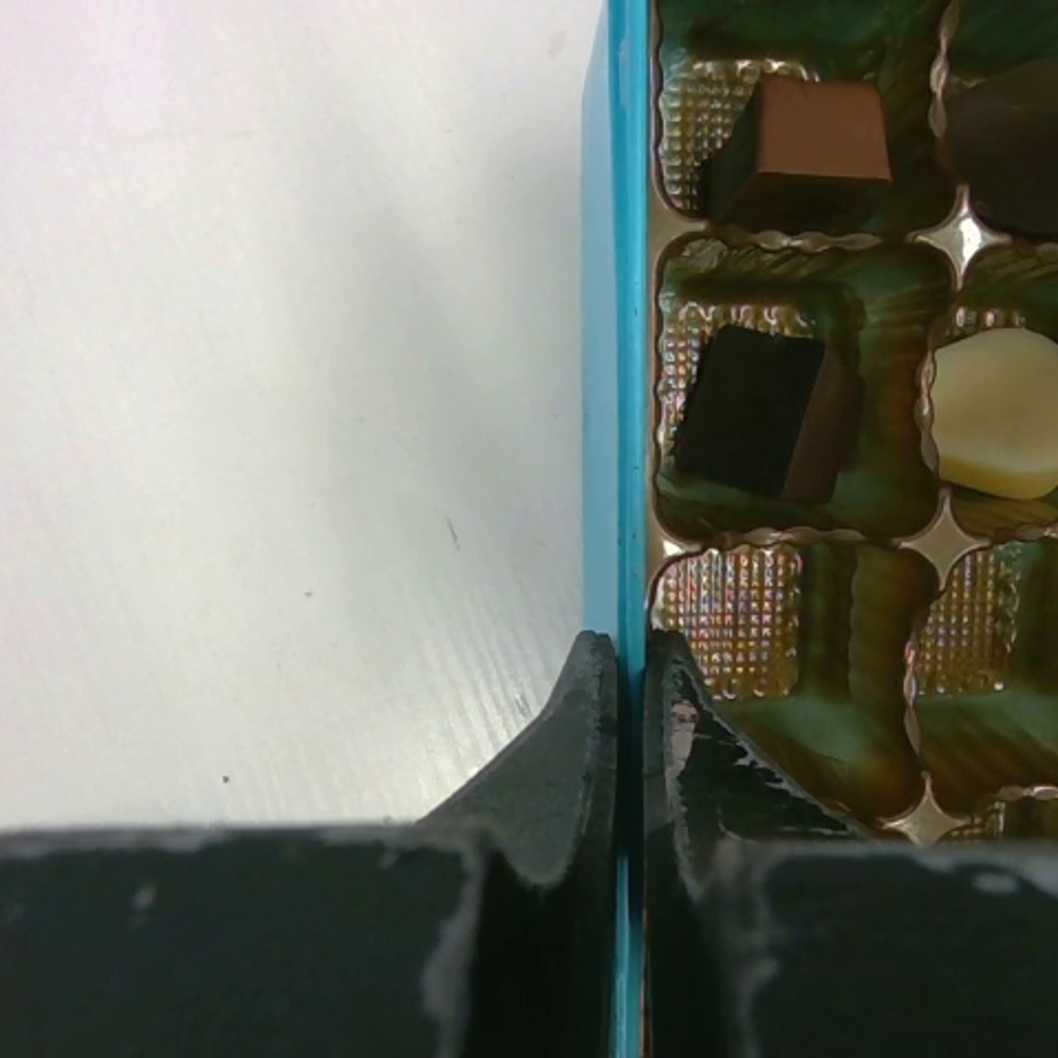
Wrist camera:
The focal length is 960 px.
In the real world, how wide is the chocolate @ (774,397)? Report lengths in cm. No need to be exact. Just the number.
4
